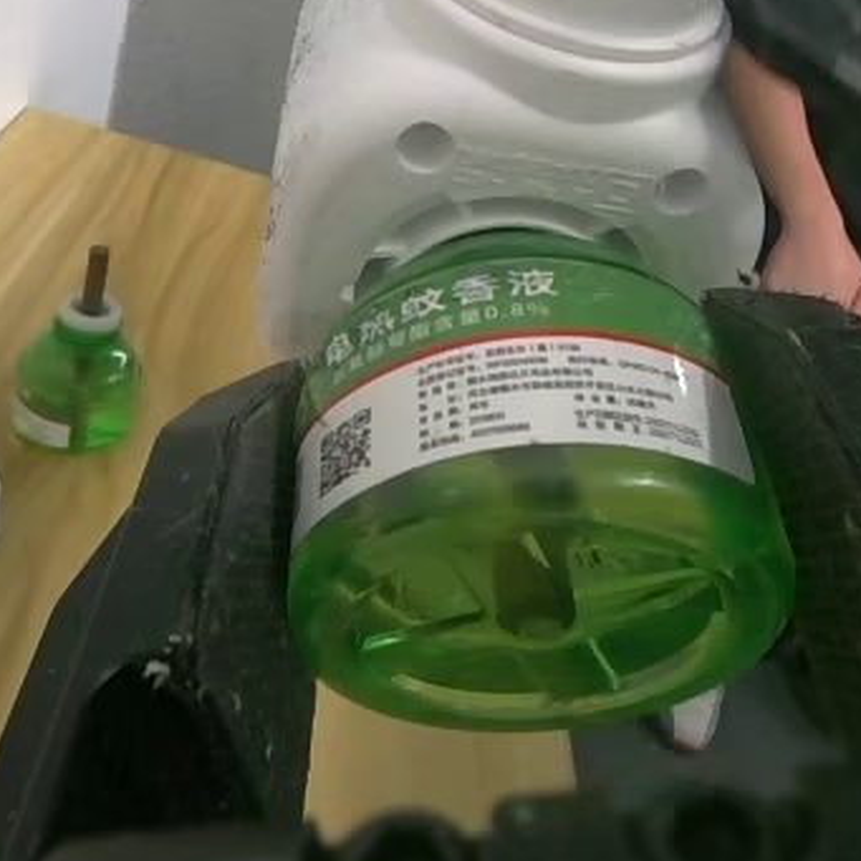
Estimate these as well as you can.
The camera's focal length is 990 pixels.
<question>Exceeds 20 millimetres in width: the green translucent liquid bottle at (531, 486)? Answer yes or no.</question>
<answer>Yes</answer>
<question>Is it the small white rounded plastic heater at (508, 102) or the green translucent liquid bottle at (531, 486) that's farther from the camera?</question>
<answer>The small white rounded plastic heater</answer>
